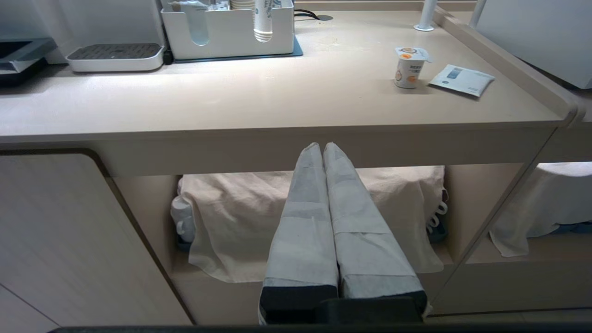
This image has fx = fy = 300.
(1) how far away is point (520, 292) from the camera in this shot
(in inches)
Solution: Around 39.9in.
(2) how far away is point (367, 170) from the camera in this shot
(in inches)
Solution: Around 33.2in.
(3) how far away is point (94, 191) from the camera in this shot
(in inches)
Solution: Around 22.1in.
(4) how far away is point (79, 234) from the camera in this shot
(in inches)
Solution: Around 25.5in.
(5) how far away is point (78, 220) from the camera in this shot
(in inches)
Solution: Around 24.2in.
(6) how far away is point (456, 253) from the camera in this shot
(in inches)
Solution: Around 33.5in.
